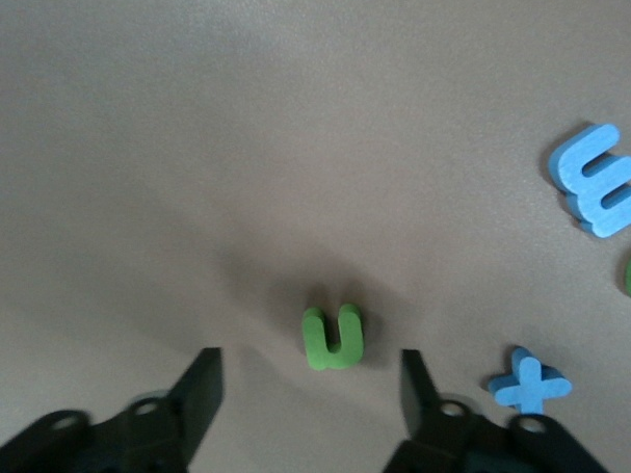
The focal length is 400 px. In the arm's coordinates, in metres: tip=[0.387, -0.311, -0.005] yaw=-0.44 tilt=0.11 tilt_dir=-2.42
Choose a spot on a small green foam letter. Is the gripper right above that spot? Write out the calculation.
Small green foam letter: at (345, 353)
Going straight down, the gripper lands at: (311, 374)
Error right in the picture ≈ 0.015 m
Error up in the picture ≈ 0.014 m
Picture right, in the arm's axes = (cos(yaw), sin(yaw)) = (cos(-0.44), sin(-0.44)) = (0.905, -0.426)
Picture up, in the arm's axes = (-sin(yaw), cos(yaw)) = (0.426, 0.905)
Move = error right × picture right + error up × picture up = 0.015 × (0.905, -0.426) + 0.014 × (0.426, 0.905) = (0.020, 0.006) m
Target = tip + move = (0.387, -0.311) + (0.020, 0.006) = (0.407, -0.305) m
Distance to move = √(0.020² + 0.006²) = 0.021 m
Lined up (within 0.02 m)? 0.021 ≥ 0.02, so no
